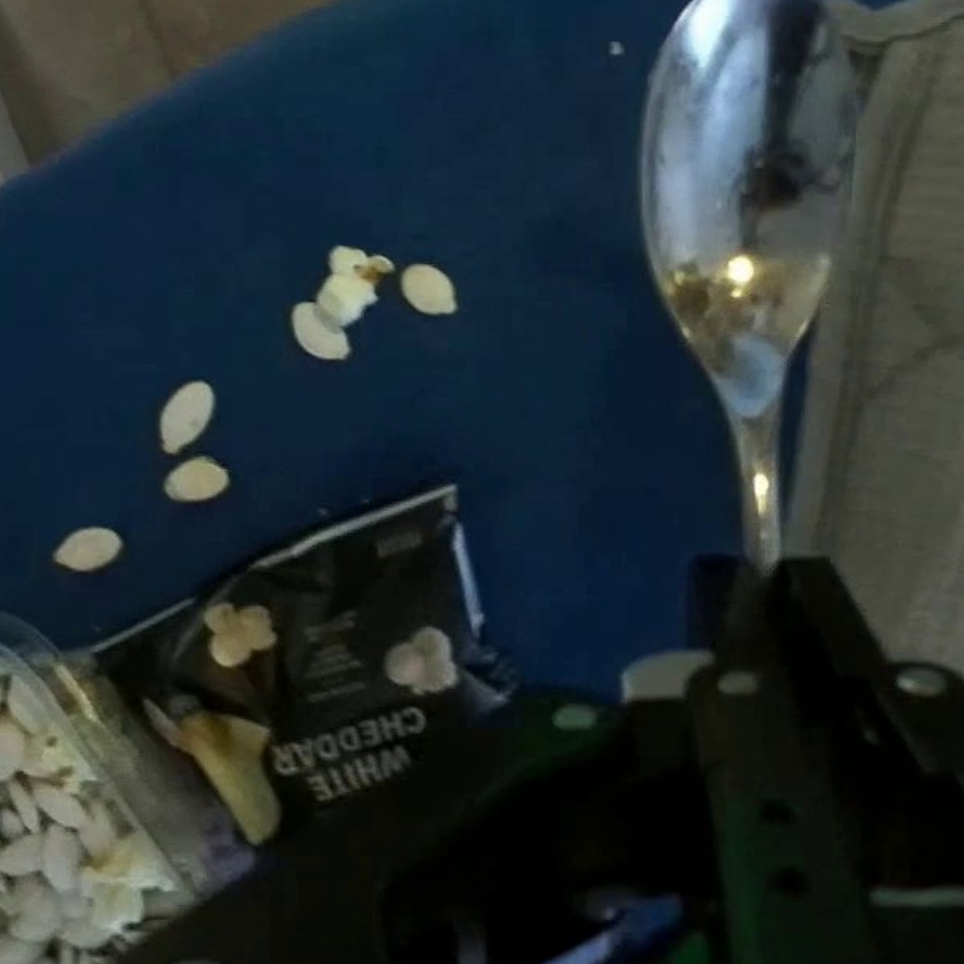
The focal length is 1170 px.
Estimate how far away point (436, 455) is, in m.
0.355
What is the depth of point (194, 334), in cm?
35.7
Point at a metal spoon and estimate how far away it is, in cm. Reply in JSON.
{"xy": [751, 78], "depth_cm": 16.8}
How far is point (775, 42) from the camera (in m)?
0.167
